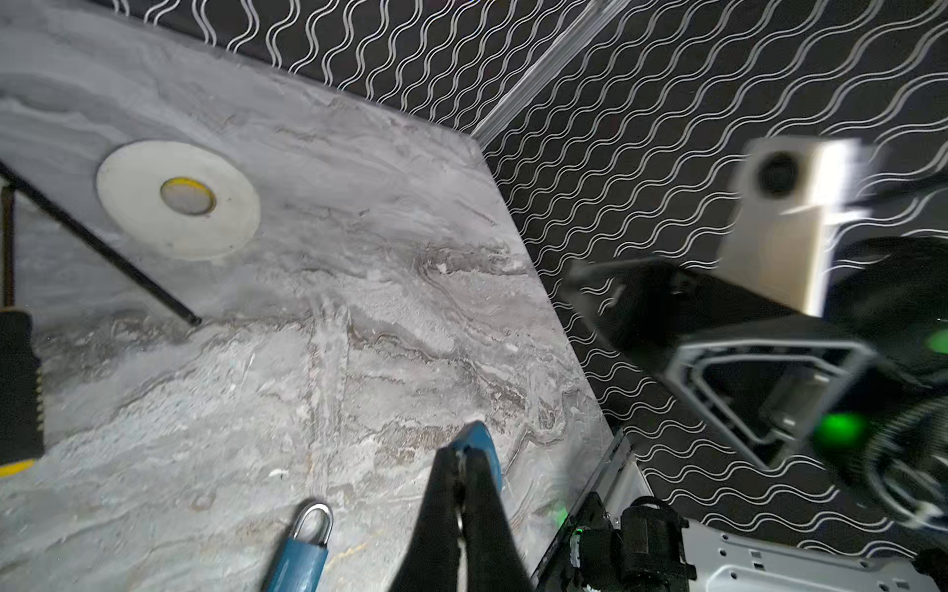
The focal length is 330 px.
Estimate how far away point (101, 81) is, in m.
0.315
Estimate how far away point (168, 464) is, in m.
0.242
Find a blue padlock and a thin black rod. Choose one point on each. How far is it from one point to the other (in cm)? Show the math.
Blue padlock: pixel (297, 572), depth ≈ 25.4 cm
Thin black rod: pixel (176, 305), depth ≈ 27.9 cm
Offset in the image plane ≈ 22.2 cm
Depth offset = 27.9 - 25.4 = 2.5 cm
Total distance = sqrt(offset in the image plane^2 + depth offset^2) = sqrt(22.2^2 + 2.5^2) = 22.3 cm
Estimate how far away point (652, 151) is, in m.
0.624
